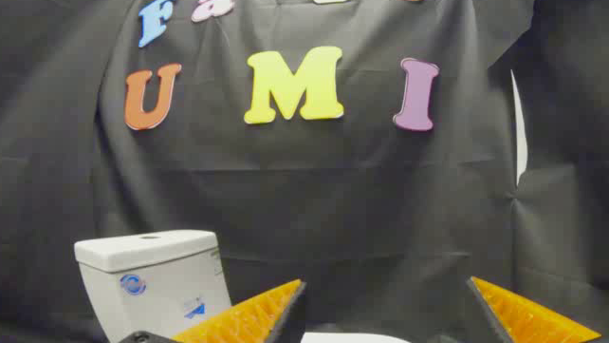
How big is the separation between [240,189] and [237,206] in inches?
3.06

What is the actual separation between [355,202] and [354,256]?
0.236 meters

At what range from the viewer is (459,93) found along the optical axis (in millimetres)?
992

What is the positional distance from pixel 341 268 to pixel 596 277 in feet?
2.899

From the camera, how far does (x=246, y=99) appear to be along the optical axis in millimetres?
1161

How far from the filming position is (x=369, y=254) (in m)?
1.099

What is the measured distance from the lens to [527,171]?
2.487ft

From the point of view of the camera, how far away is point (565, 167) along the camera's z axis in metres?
0.586

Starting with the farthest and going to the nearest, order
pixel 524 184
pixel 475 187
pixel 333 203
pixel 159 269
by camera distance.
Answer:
pixel 333 203, pixel 475 187, pixel 524 184, pixel 159 269

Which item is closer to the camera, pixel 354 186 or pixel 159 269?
pixel 159 269

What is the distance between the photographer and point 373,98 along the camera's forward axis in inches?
41.96

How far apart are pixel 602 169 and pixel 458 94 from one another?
657 millimetres

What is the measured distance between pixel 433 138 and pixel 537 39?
1.810ft

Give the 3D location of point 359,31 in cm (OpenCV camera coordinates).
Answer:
(18.6, -62.8, 107.4)

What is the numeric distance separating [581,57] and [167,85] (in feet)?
4.907

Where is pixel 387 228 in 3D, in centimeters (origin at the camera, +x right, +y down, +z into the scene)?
(29.9, 24.4, 108.5)

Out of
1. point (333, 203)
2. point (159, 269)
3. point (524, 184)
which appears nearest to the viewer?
point (159, 269)

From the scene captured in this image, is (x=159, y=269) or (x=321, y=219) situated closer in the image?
(x=159, y=269)

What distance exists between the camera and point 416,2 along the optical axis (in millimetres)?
1047

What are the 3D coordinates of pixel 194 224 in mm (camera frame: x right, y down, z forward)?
(-474, 249, 1216)

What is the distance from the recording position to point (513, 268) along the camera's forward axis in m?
0.790

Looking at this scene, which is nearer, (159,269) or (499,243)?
(159,269)

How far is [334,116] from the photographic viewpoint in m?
1.087
